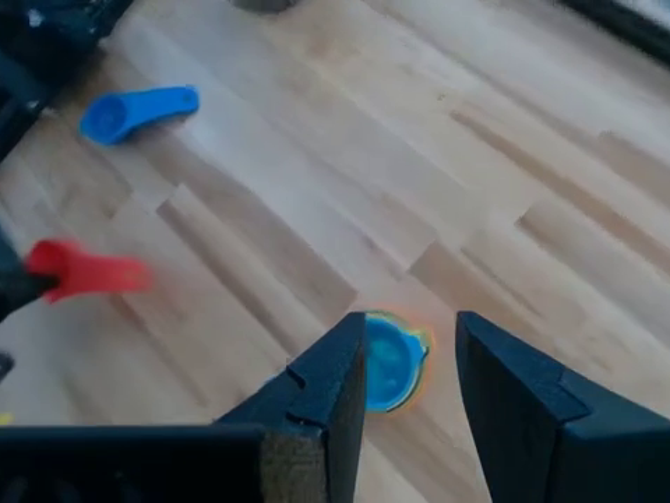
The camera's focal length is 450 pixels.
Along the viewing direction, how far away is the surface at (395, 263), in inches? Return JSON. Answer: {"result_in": 16.2}
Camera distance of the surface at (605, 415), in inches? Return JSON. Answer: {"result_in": 2.3}
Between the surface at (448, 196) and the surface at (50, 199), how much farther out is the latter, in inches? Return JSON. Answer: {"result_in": 5.9}
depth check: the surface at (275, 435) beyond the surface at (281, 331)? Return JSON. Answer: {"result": false}
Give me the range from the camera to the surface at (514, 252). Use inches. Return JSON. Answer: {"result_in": 14.9}
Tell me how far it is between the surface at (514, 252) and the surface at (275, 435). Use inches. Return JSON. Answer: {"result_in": 14.9}
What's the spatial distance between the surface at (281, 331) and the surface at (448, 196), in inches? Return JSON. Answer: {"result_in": 7.9}
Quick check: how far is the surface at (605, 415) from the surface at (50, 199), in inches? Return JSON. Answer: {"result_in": 24.5}
